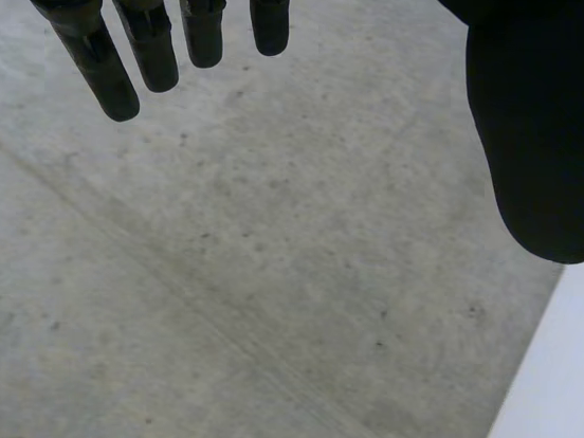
Estimate the real-world distance between point (224, 413) and point (10, 329).
Answer:
0.291 m
Work out how far point (207, 314) is from the camera's viewpoint.
Answer:
0.532 m
i need the depth for point (132, 329)
Answer:
0.519 m
Tell me which of point (10, 329) and point (205, 74) is more distant from the lens.
Answer:
point (205, 74)
